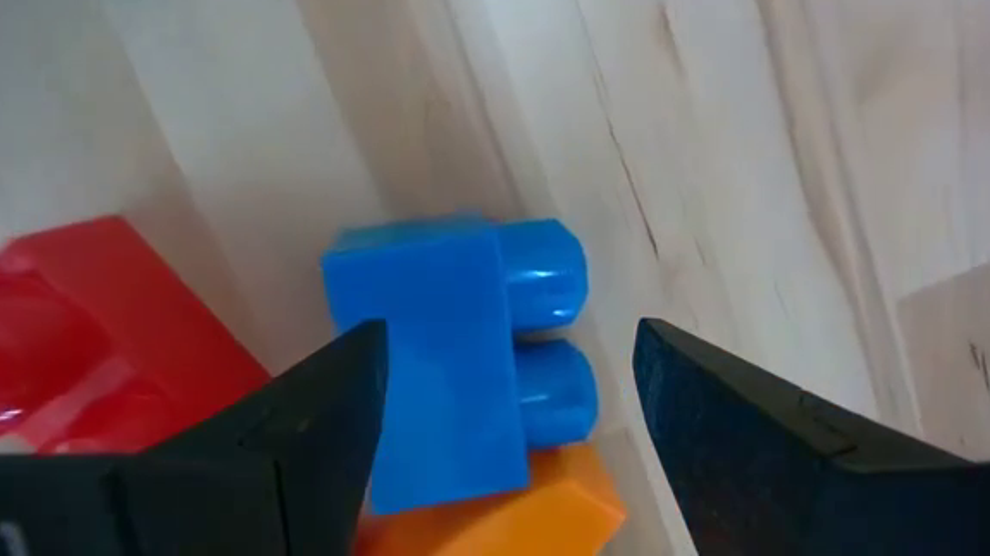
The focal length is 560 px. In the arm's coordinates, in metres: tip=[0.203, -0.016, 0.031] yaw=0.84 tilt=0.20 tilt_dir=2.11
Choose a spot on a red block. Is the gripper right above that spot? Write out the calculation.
Red block: pixel (43, 341)
Spot straight below the gripper: (507, 325)
Error right in the picture ~ -0.086 m
Error up in the picture ~ 0.003 m
Picture right, in the arm's axes = (cos(yaw), sin(yaw)) = (cos(0.84), sin(0.84)) = (0.667, 0.745)
Picture up, in the arm's axes = (-sin(yaw), cos(yaw)) = (-0.745, 0.667)
Move = error right * picture right + error up * picture up = -0.086 * (0.667, 0.745) + 0.003 * (-0.745, 0.667) = (-0.060, -0.062) m
Target = tip + move = (0.203, -0.016) + (-0.060, -0.062) = (0.143, -0.078) m
Distance to move = sqrt((-0.060)**2 + (-0.062)**2) = 0.086 m
Lined up (within 0.02 m)? 0.086 >= 0.02, so no
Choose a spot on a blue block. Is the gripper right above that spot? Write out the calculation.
Blue block: pixel (455, 350)
Spot straight below the gripper: (507, 325)
Error right in the picture ~ -0.012 m
Error up in the picture ~ -0.005 m
Picture right, in the arm's axes = (cos(yaw), sin(yaw)) = (cos(0.84), sin(0.84)) = (0.667, 0.745)
Picture up, in the arm's axes = (-sin(yaw), cos(yaw)) = (-0.745, 0.667)
Move = error right * picture right + error up * picture up = -0.012 * (0.667, 0.745) + (-0.005) * (-0.745, 0.667) = (-0.004, -0.012) m
Target = tip + move = (0.203, -0.016) + (-0.004, -0.012) = (0.199, -0.028) m
Distance to move = sqrt((-0.004)**2 + (-0.012)**2) = 0.013 m
Lined up (within 0.02 m)? 0.013 < 0.02, so yes
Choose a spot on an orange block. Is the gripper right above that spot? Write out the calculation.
Orange block: pixel (550, 513)
Spot straight below the gripper: (507, 325)
Error right in the picture ~ 0.012 m
Error up in the picture ~ -0.050 m
Picture right, in the arm's axes = (cos(yaw), sin(yaw)) = (cos(0.84), sin(0.84)) = (0.667, 0.745)
Picture up, in the arm's axes = (-sin(yaw), cos(yaw)) = (-0.745, 0.667)
Move = error right * picture right + error up * picture up = 0.012 * (0.667, 0.745) + (-0.050) * (-0.745, 0.667) = (0.045, -0.024) m
Target = tip + move = (0.203, -0.016) + (0.045, -0.024) = (0.248, -0.040) m
Distance to move = sqrt(0.045**2 + (-0.024)**2) = 0.051 m
Lined up (within 0.02 m)? 0.051 >= 0.02, so no
